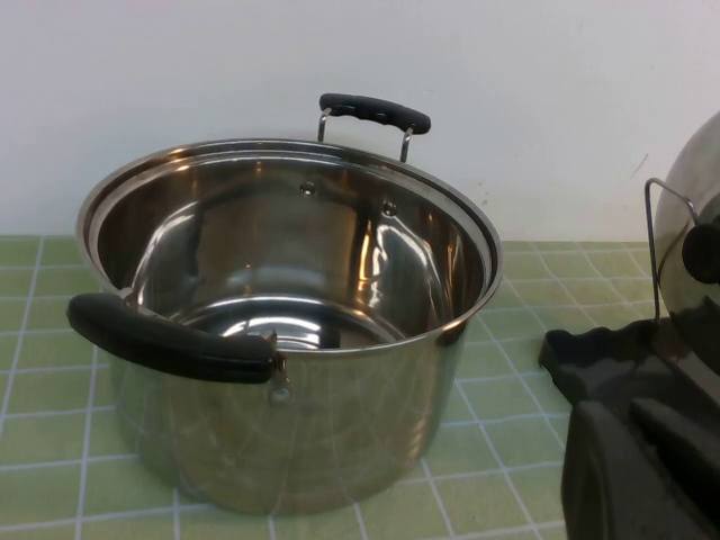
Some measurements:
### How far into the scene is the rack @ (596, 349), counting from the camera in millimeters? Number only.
521

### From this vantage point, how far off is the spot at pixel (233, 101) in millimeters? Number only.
556

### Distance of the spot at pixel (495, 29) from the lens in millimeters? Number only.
562

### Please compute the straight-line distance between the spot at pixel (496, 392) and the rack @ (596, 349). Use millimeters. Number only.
93

